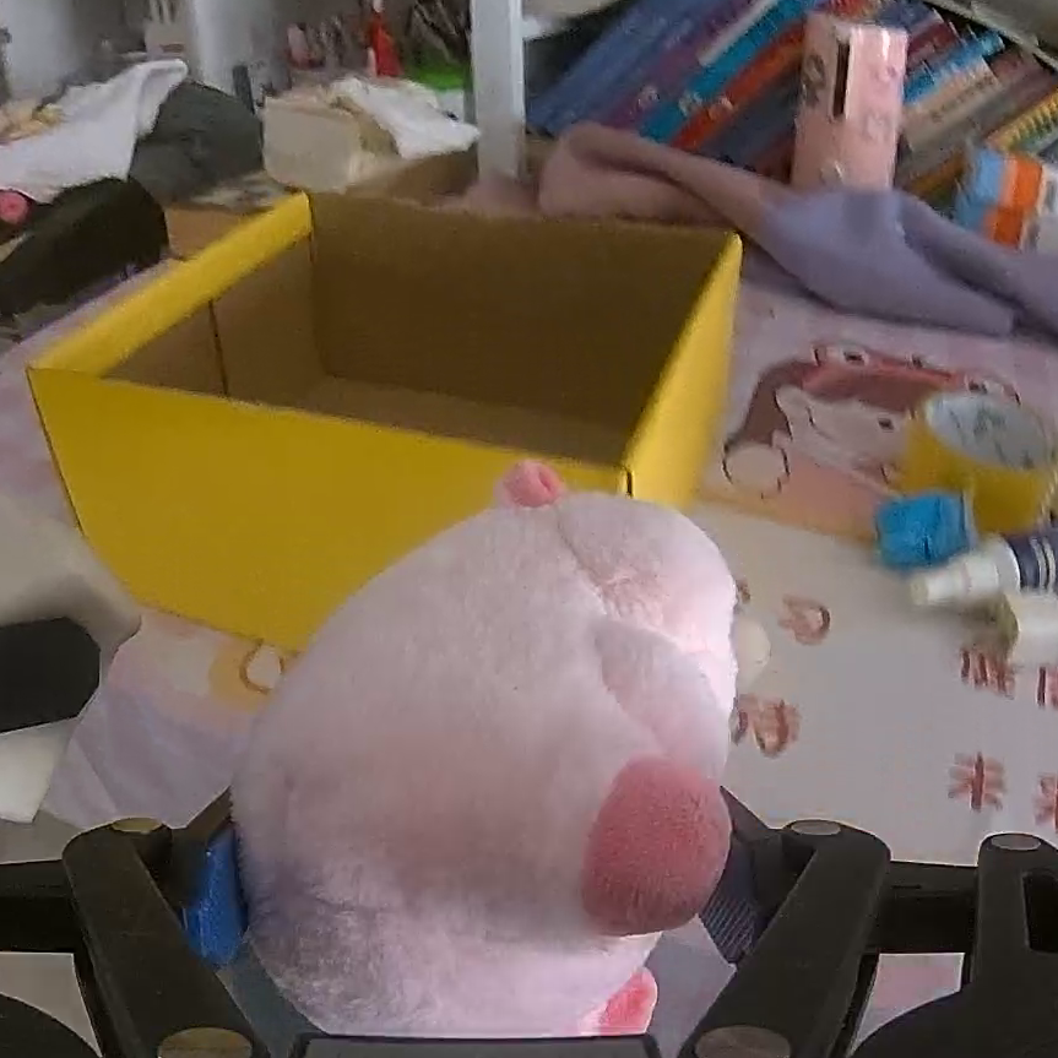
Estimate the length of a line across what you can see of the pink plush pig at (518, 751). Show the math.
True size ≈ 5.8 cm
Opposite edges: (248, 743), (727, 758)
Size in pixels = √((727 - 248)² + (758 - 743)²) = 479 px
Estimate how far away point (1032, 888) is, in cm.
7.4
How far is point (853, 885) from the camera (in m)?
0.08
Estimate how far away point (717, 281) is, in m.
0.36
